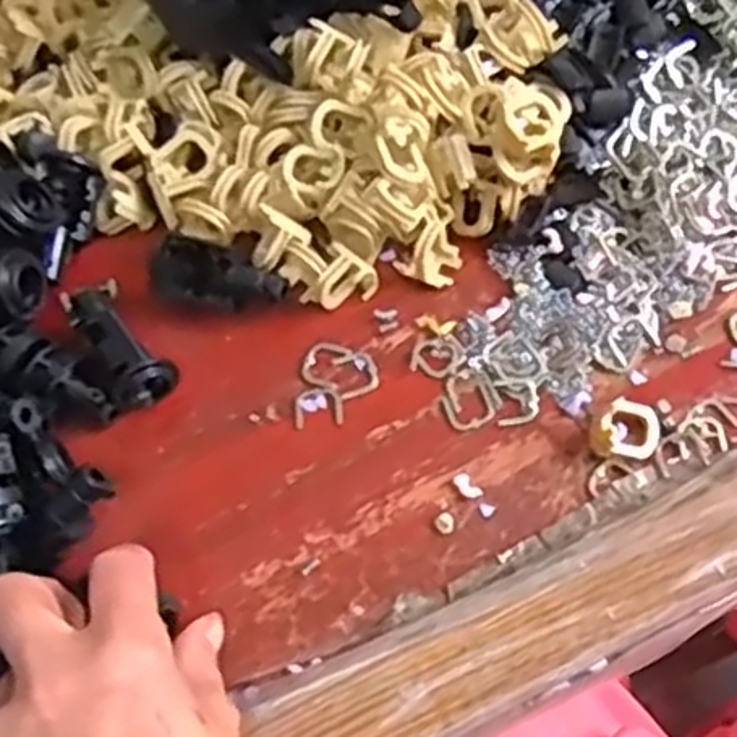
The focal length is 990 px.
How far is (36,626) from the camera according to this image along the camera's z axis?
0.315m

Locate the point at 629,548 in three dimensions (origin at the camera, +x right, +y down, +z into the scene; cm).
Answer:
(9.5, 6.6, 34.9)

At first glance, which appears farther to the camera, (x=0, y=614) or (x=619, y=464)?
(x=619, y=464)

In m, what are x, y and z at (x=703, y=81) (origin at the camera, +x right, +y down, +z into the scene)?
(0.149, -0.126, 0.436)

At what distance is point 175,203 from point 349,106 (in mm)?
83

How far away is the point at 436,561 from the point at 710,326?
0.149 metres

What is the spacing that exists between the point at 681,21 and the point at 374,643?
0.300 meters

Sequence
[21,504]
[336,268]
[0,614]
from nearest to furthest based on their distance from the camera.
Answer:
[0,614] → [21,504] → [336,268]

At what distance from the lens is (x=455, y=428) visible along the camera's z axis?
15.61 inches

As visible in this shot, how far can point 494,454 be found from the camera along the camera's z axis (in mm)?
390

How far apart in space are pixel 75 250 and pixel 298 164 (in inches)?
3.97

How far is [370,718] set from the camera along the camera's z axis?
33.8cm

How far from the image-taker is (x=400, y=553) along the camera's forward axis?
1.240 ft

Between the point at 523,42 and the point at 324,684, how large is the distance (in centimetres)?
28.4

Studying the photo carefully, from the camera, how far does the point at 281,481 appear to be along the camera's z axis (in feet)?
1.309

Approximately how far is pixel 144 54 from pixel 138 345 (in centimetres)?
13.0

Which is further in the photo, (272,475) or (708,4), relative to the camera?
(708,4)

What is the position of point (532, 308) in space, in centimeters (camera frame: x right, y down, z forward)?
(6.8, -2.4, 40.9)

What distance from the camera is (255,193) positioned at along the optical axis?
43.3cm

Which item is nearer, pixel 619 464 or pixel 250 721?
pixel 250 721

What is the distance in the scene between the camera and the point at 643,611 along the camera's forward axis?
1.109 feet

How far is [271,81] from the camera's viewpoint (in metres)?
0.457

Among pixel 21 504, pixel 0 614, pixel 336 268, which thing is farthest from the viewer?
pixel 336 268
